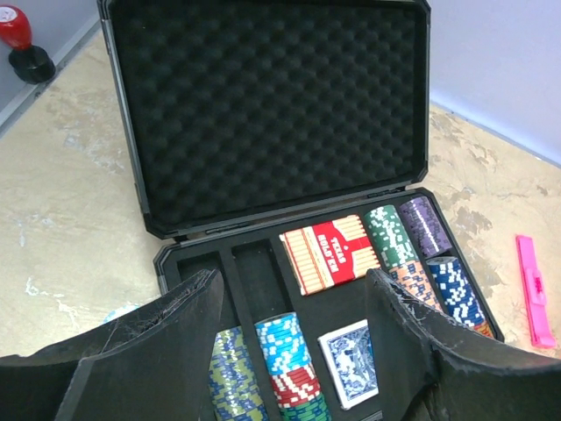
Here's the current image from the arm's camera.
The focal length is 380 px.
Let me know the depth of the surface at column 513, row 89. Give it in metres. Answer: around 0.575 m
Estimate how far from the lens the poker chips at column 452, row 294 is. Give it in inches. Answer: around 15.6 in
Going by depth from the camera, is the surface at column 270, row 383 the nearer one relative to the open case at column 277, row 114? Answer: yes
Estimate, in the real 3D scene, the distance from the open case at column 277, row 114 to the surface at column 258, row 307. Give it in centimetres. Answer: around 19.6 cm
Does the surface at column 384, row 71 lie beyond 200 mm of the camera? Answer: yes
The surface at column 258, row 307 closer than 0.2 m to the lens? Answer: no
